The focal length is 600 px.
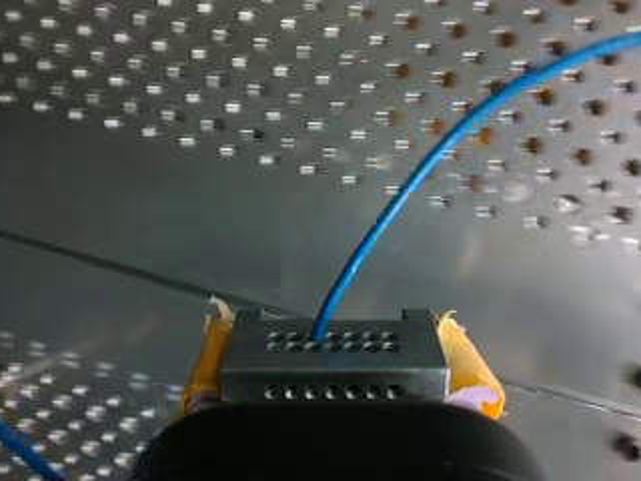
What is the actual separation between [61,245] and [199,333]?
85mm

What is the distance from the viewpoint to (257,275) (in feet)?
0.940

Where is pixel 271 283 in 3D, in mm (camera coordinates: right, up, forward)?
(-23, -20, 285)

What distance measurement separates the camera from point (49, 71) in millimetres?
299

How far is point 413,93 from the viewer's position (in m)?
0.261

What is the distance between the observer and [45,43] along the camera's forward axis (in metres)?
0.298

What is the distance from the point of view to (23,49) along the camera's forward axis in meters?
0.301

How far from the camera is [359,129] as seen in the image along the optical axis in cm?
26.8

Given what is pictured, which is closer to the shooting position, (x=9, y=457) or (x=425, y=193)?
(x=425, y=193)

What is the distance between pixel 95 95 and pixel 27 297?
0.112 m

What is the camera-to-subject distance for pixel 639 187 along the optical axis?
0.245 meters

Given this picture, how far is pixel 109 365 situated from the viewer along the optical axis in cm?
31.1

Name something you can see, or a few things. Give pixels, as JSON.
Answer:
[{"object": "blue cable", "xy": [417, 181]}]

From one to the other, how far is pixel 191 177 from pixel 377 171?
0.293 feet

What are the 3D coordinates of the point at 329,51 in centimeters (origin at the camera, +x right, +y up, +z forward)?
(0.4, 8.3, 26.7)

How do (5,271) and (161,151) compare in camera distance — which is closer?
(161,151)

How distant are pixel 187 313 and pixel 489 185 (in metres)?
0.155

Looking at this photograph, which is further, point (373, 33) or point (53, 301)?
point (53, 301)
